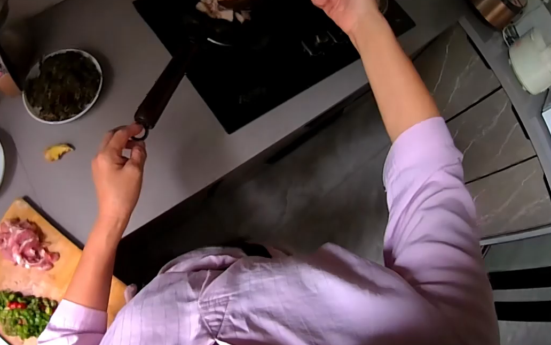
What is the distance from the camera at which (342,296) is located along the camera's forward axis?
256 millimetres

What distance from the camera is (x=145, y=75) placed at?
614mm

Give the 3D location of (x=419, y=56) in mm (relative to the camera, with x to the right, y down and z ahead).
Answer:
(654, -484, 1280)

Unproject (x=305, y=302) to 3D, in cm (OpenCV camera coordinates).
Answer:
(2.9, 10.7, 26.1)

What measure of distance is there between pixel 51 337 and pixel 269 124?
0.55 meters

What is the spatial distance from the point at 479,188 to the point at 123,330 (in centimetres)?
164.1

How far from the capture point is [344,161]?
174.7 centimetres

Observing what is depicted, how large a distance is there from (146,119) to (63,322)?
11.60 inches

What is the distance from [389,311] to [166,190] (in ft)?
1.48

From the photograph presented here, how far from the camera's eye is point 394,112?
1.213 ft

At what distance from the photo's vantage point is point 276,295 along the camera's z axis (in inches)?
10.68

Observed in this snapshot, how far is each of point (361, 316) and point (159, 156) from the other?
0.47 m

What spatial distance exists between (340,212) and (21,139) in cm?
140.1

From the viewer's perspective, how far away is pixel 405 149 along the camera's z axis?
360 mm

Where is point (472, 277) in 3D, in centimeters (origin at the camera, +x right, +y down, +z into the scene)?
(17.1, 8.5, 23.1)

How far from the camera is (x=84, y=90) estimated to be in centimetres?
53.0

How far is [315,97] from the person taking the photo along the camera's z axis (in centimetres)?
73.9

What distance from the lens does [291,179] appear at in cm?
146.5
